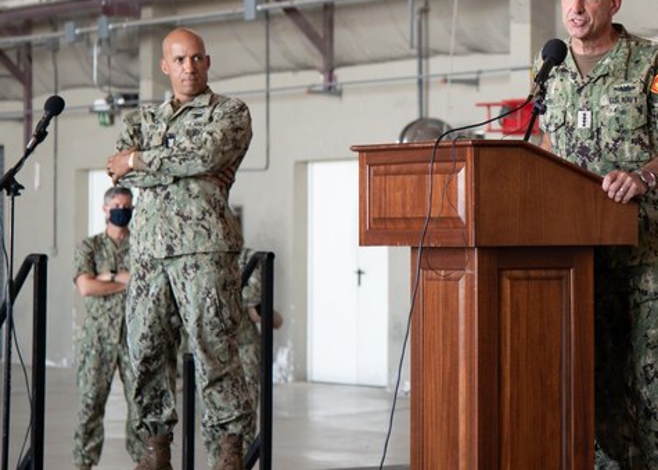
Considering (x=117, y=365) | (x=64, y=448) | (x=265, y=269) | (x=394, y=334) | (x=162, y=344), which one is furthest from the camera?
(x=394, y=334)

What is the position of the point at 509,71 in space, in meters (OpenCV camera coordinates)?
(1.59, -1.44, 19.67)

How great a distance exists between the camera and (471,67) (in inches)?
804

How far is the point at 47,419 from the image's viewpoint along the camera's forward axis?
753 inches

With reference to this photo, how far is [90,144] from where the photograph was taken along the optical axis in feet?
85.7

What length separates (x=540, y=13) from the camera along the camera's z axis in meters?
19.3

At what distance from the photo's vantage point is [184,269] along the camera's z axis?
7.84 meters

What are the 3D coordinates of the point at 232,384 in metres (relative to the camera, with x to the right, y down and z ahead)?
(-0.35, 0.54, 8.03)

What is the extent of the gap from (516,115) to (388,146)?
13440 millimetres

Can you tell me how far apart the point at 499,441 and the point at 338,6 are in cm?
1697

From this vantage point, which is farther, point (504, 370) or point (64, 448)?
point (64, 448)

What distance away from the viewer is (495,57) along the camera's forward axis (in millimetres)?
20093

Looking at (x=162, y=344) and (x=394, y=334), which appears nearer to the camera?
(x=162, y=344)

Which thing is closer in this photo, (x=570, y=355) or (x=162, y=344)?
(x=570, y=355)

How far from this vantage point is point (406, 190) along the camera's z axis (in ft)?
17.4

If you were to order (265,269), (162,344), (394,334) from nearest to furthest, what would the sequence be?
(162,344) → (265,269) → (394,334)

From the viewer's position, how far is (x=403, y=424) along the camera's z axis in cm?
1796

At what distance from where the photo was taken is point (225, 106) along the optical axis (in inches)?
315

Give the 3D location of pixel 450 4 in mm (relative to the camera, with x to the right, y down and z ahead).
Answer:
(1109, -2091, 20263)

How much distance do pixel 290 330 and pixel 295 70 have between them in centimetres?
269

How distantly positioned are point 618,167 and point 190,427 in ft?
13.3

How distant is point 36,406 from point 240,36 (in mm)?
15611

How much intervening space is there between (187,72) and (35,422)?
1.40 metres
